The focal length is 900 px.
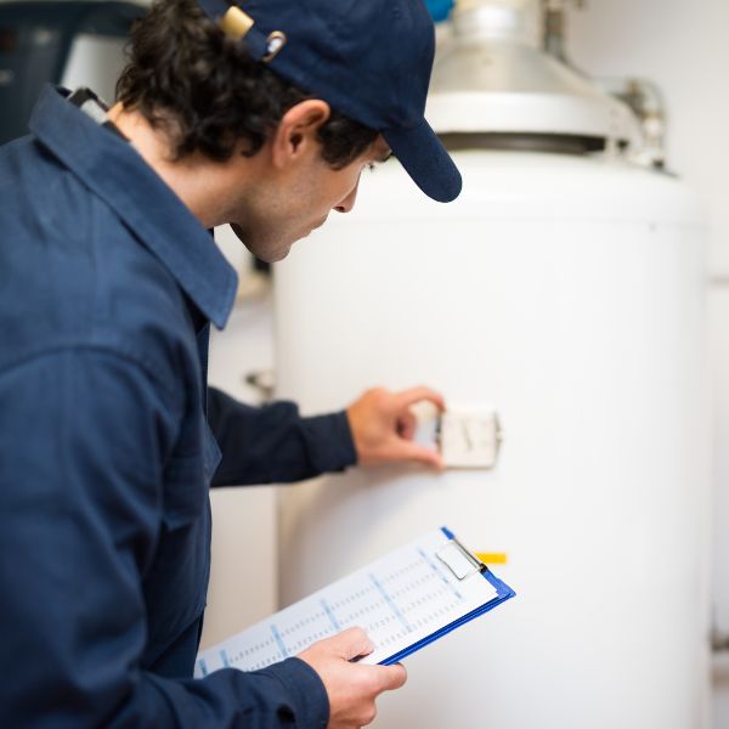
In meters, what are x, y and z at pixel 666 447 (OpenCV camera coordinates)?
(0.36, 0.10, 1.06)

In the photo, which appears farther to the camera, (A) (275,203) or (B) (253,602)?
(B) (253,602)

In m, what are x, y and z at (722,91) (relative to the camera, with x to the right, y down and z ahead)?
(0.58, -0.44, 1.45)

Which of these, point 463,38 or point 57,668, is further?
point 463,38

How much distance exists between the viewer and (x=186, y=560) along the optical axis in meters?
0.67

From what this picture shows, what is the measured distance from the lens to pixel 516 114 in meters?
1.07

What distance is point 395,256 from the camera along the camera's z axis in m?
1.02

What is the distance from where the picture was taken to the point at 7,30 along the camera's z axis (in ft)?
4.76

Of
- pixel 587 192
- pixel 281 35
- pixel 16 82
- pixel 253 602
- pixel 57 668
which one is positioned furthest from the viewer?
pixel 253 602

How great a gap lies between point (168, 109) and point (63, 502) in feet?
0.98

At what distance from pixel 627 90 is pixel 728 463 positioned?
25.4 inches

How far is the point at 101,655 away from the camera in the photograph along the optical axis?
0.53 m

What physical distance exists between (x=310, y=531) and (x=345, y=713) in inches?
18.0

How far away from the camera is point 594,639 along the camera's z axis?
103cm

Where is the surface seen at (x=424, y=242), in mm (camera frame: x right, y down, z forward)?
(68, -138, 1010)

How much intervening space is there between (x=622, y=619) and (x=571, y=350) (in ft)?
1.05

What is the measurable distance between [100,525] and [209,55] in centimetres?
34

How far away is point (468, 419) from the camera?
1017 millimetres

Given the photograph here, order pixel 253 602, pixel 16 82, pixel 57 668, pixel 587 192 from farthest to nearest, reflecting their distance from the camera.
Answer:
pixel 253 602, pixel 16 82, pixel 587 192, pixel 57 668

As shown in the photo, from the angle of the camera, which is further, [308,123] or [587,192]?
[587,192]

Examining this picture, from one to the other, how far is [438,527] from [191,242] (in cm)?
54

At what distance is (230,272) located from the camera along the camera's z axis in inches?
26.4

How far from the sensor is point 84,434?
520 mm
